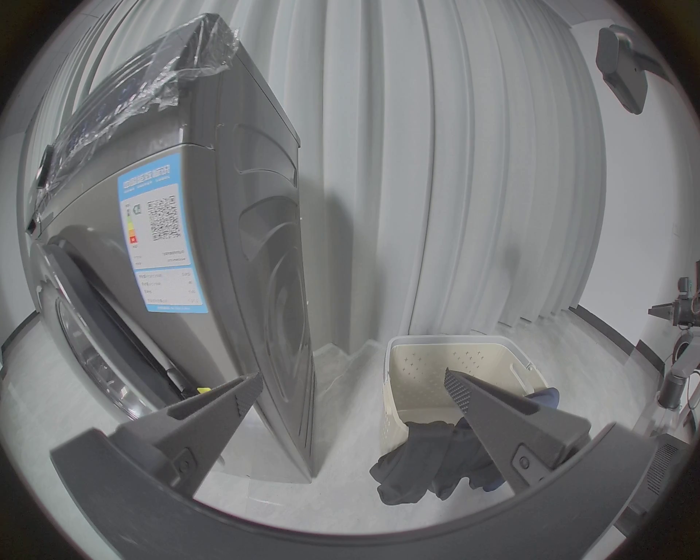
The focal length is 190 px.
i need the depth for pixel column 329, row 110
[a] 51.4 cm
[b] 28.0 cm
[a] 51.4 cm
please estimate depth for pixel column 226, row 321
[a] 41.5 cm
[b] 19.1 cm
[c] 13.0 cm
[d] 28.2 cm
[c] 13.0 cm
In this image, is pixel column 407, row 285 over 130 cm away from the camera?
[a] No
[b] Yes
[a] No
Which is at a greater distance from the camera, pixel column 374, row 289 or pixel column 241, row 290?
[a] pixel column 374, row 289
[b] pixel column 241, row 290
[a] pixel column 374, row 289
